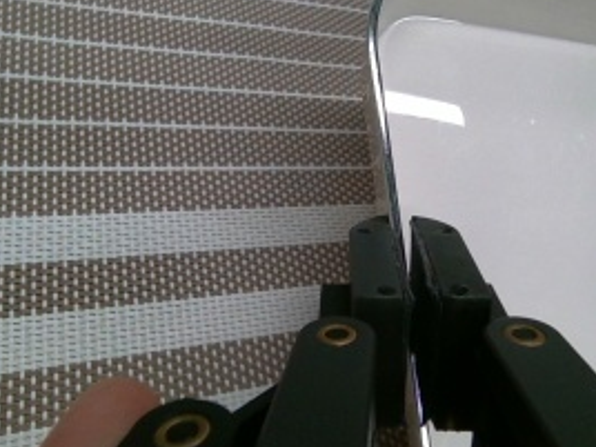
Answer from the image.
Would you say point x=539, y=432 sits under 80 millimetres away from the camera? (yes/no) -> yes
Work out how far point x=534, y=74 is from the camera's viewpoint. I need it in millimetres. Write numbers in words. -> one hundred seventy millimetres
Seen from the camera, which is farther off, point x=348, y=130 or point x=70, y=159? -> point x=348, y=130
Which would the camera see as farther away: point x=72, y=281 or point x=205, y=127? -> point x=205, y=127
